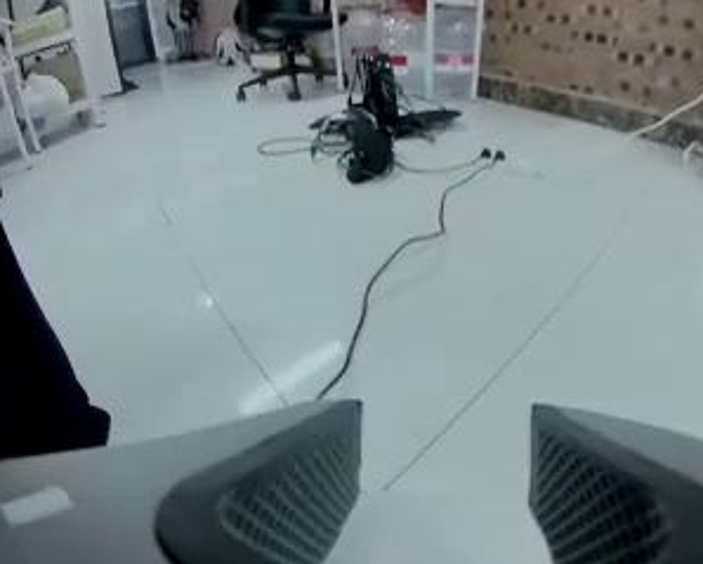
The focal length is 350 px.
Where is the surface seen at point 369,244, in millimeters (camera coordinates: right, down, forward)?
(34, -76, 723)

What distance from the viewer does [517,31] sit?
1322 millimetres

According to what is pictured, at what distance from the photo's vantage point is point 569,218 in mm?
698

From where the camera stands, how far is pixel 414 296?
59.1 centimetres

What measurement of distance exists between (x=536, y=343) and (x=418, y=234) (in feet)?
1.127

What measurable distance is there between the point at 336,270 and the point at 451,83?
1400 mm

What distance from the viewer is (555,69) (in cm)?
127.0

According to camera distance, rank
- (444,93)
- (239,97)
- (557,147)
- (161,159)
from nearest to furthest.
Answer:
(557,147)
(161,159)
(444,93)
(239,97)

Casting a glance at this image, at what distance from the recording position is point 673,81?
2.877 ft

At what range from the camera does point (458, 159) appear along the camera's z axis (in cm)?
101.3

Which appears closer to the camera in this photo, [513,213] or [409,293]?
[409,293]

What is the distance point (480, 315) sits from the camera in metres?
0.535

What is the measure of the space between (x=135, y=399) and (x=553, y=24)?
1894 mm

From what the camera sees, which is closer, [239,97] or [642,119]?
[642,119]

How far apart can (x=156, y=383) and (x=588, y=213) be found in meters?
0.917

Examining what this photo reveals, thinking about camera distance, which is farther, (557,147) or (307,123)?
(307,123)

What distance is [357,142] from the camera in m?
0.968

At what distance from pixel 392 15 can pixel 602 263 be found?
5.114 ft

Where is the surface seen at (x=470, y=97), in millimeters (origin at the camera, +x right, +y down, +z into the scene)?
(588, -959, 1620)

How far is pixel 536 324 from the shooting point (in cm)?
50.0

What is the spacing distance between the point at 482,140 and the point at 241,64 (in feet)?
12.185

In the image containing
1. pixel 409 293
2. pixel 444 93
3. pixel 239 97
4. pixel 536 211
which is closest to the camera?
pixel 409 293

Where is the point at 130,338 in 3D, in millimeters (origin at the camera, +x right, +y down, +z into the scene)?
(-380, 102, 600)
